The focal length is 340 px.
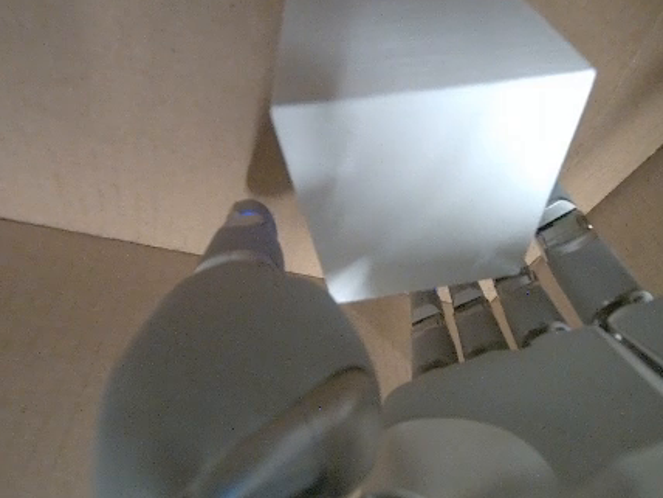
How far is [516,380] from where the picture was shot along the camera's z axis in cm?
6.3

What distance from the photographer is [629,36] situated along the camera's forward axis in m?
0.122

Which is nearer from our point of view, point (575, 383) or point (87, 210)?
point (575, 383)

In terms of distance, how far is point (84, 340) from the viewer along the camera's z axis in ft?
0.542

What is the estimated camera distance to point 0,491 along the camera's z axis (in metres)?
0.131

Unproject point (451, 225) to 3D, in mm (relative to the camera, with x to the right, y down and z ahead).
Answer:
(35, -6, 95)

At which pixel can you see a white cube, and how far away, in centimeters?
(428, 131), 7.6 centimeters

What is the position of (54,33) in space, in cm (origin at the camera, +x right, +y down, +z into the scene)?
(-8.5, -6.2, 13.1)

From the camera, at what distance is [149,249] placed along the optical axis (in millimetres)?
203

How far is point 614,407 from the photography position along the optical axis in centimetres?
5.1

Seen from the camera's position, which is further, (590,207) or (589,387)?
(590,207)

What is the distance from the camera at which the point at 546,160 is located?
0.261ft

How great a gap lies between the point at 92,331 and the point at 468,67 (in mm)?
176

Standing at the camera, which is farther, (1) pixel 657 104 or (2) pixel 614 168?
(2) pixel 614 168

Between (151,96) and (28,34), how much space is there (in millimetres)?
33

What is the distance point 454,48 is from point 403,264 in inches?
2.21

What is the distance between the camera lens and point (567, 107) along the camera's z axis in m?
0.070

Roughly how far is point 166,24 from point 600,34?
0.159 m
